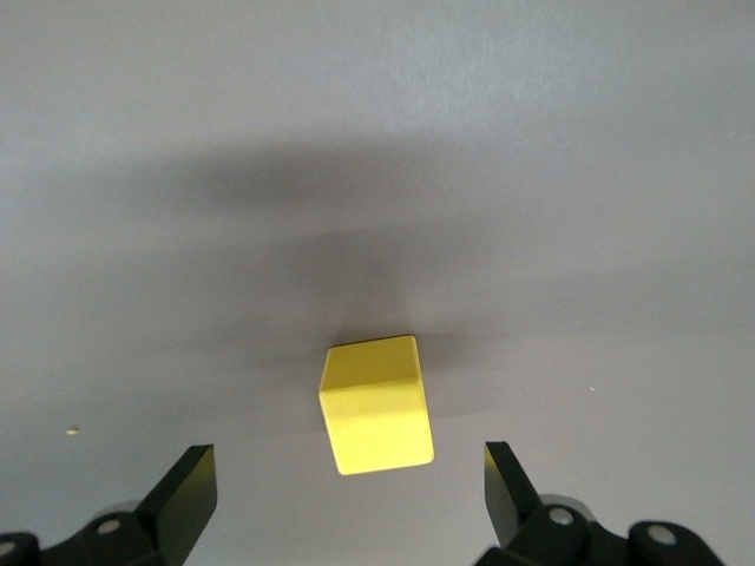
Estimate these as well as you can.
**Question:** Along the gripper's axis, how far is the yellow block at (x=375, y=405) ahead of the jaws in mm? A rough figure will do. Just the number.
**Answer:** 54

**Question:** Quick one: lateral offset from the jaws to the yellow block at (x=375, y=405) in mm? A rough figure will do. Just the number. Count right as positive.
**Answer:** +9

